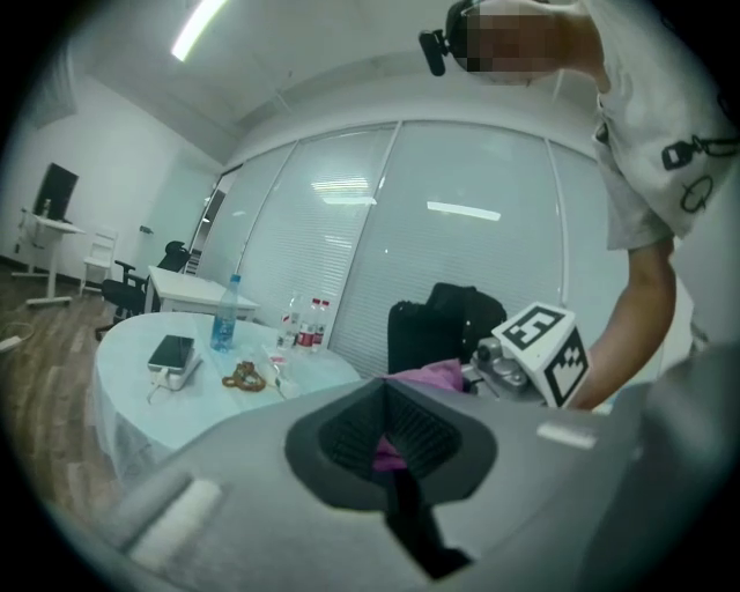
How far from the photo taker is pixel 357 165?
1099 millimetres

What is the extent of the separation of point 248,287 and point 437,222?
1.462 meters

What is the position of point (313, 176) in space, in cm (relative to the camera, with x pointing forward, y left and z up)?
(122.2, 51.2, 95.1)

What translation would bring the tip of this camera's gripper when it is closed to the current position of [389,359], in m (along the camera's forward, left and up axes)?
(0.488, -0.036, -0.182)

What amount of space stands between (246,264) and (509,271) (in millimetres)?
1855

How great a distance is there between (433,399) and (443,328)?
57.0 centimetres

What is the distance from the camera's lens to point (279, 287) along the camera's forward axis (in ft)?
3.688

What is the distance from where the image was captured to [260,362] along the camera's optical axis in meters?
0.422

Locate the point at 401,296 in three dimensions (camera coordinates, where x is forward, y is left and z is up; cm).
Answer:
(86.4, -12.5, -1.8)

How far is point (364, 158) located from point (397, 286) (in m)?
0.992

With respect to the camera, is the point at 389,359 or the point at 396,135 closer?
the point at 389,359

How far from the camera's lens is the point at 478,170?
0.836 metres

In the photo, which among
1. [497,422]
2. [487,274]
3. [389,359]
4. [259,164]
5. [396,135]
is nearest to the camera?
[497,422]

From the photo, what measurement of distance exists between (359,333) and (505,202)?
1.077m

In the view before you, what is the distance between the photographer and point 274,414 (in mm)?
63

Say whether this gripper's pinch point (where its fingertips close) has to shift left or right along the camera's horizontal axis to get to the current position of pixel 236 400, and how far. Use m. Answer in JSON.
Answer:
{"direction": "left", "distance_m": 0.293}

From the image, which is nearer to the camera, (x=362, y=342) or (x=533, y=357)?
(x=533, y=357)

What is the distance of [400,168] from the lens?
986 millimetres

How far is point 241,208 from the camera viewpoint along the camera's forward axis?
151.2 cm

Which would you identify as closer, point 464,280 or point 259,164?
point 464,280

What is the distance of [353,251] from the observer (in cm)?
97.8

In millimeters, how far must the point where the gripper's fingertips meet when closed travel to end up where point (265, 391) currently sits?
396

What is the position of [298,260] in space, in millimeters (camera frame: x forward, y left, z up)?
(1104, 523, 217)

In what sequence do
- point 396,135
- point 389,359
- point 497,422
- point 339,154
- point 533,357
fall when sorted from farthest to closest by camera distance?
point 339,154
point 396,135
point 389,359
point 533,357
point 497,422

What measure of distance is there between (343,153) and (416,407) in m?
1.639

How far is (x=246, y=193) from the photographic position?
1.539 meters

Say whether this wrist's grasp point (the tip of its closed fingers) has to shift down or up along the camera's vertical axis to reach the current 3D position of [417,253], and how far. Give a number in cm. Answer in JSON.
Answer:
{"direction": "up", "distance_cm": 25.5}
